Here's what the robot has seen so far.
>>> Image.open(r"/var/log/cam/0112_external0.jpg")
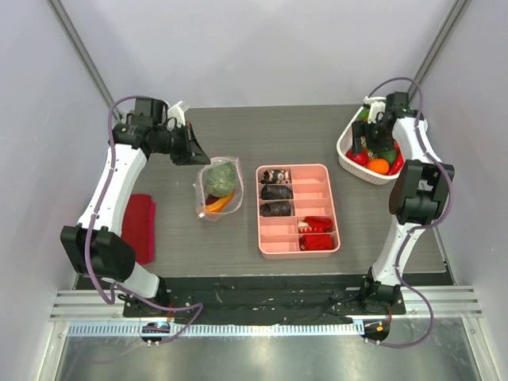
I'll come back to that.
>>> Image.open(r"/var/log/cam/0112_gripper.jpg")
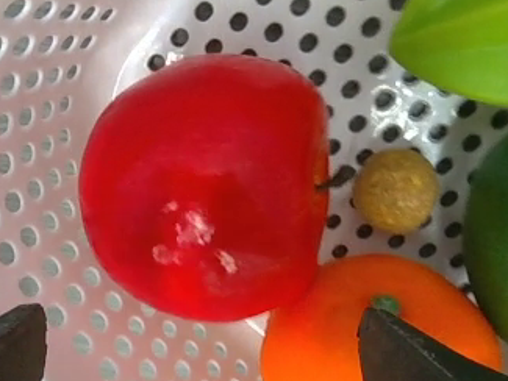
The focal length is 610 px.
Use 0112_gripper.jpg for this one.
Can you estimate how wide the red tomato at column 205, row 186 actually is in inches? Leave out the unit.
2.7
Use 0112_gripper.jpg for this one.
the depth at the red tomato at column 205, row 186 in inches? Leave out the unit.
5.9
